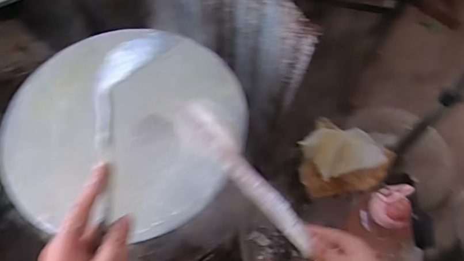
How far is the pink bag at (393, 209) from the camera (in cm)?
67.8
